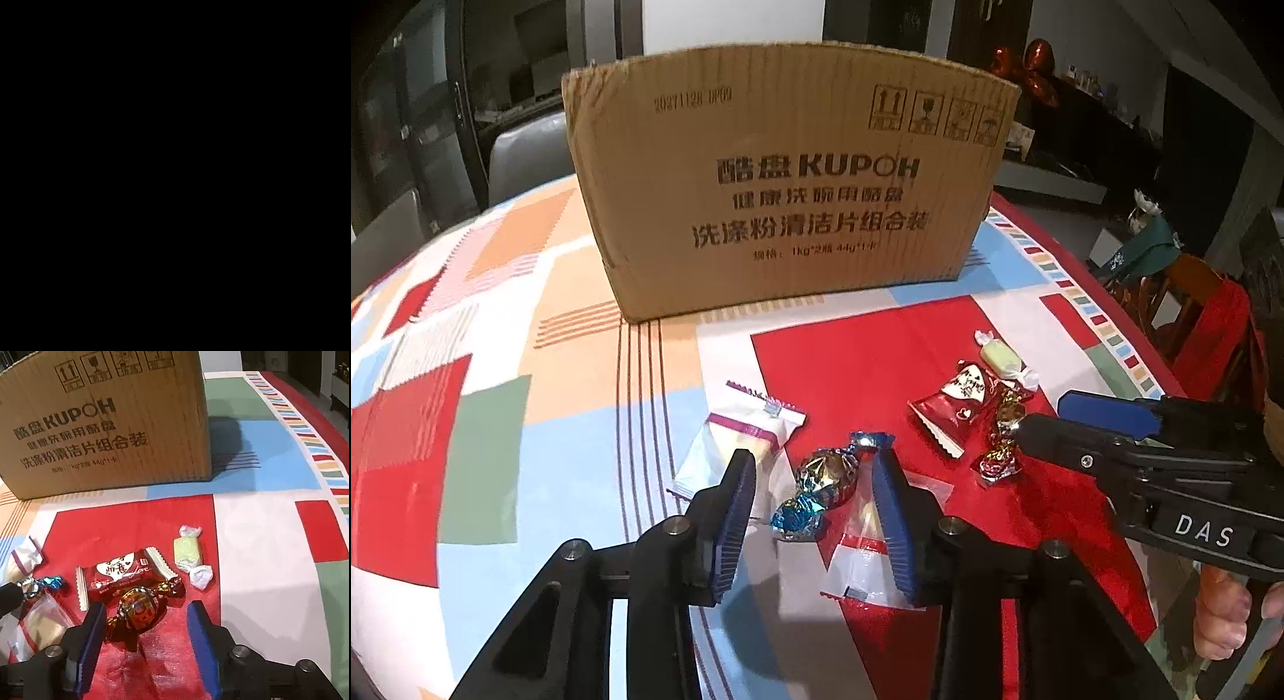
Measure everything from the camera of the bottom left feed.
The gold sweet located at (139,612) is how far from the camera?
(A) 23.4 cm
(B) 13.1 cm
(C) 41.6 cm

(B) 13.1 cm

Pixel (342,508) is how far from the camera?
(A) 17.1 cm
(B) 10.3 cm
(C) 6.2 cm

(A) 17.1 cm

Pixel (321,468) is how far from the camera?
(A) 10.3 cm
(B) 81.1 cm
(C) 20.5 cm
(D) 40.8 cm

(C) 20.5 cm

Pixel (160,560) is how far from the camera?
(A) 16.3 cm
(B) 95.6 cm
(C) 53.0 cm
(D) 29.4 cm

(A) 16.3 cm

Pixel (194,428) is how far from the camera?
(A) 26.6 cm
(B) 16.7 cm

(B) 16.7 cm

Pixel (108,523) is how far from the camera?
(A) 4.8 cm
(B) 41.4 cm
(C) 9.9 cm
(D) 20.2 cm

(D) 20.2 cm

